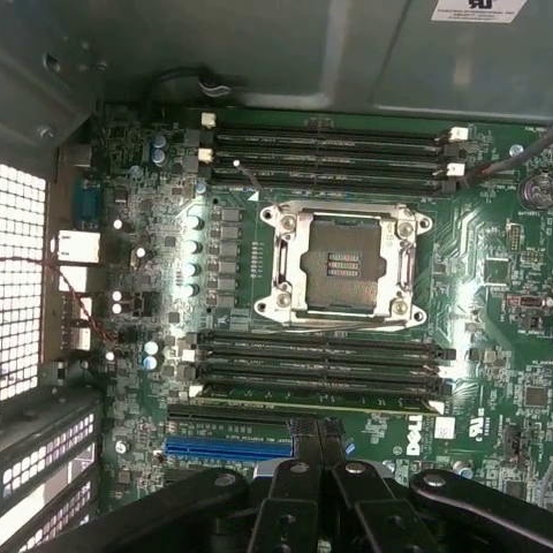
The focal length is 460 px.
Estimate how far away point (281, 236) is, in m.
0.27
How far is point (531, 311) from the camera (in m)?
0.27
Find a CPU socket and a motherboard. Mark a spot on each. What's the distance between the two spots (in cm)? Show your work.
CPU socket: at (345, 256), depth ≈ 27.3 cm
Motherboard: at (307, 264), depth ≈ 27.3 cm
Gap in the image plane ≈ 2.3 cm
Depth gap = 27.3 - 27.3 = 0.0 cm
Total distance = sqrt(gap in the image plane^2 + depth gap^2) = sqrt(2.3^2 + 0.0^2) = 2.3 cm
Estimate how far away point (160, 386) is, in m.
0.28
